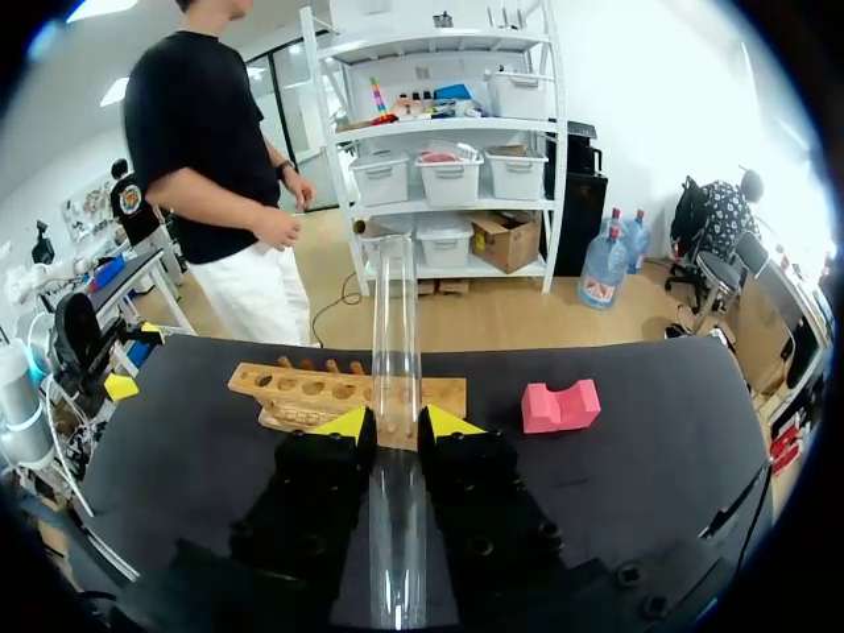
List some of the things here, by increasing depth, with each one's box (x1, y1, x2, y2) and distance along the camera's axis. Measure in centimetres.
- wooden test tube rack: [228, 357, 467, 451], 23.2 cm
- pink foam block: [521, 380, 600, 434], 23.7 cm
- white plastic bin: [488, 71, 551, 121], 90.8 cm
- white metal shelf: [334, 117, 558, 144], 107.8 cm
- white plastic bin: [485, 149, 549, 200], 114.8 cm
- white plastic bin: [415, 156, 484, 207], 115.1 cm
- large blue water bottle: [579, 227, 628, 309], 120.8 cm
- white plastic bin: [349, 150, 409, 207], 125.5 cm
- white metal shelf: [351, 177, 555, 218], 132.6 cm
- cardboard box: [468, 211, 541, 274], 135.1 cm
- large blue water bottle: [622, 210, 651, 274], 136.6 cm
- white plastic bin: [417, 214, 473, 268], 143.2 cm
- white metal shelf: [364, 243, 547, 281], 154.1 cm
- white plastic bin: [357, 215, 414, 266], 157.6 cm

